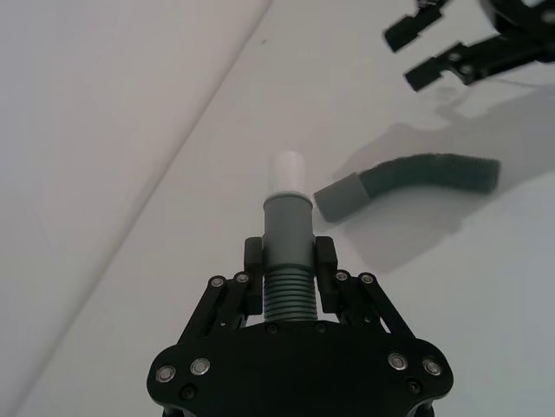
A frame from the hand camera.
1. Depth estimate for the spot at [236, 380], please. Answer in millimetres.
Depth: 90 millimetres.
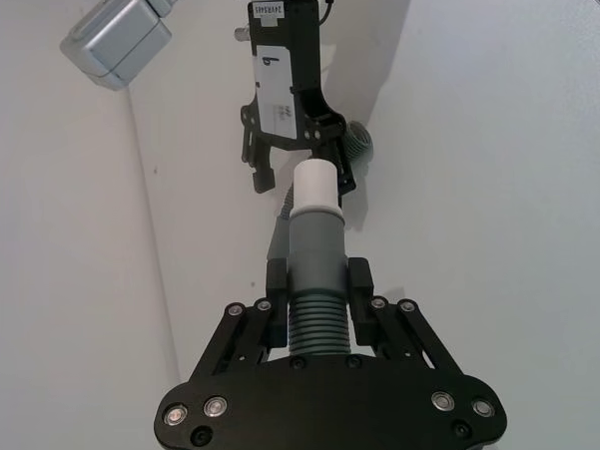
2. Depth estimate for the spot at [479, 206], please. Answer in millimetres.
Depth: 266 millimetres.
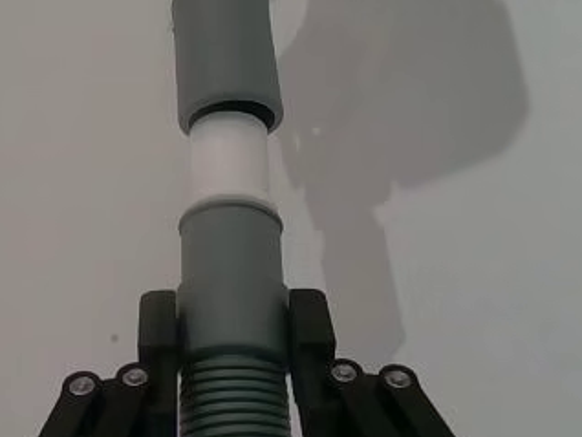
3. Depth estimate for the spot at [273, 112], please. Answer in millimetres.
Depth: 185 millimetres.
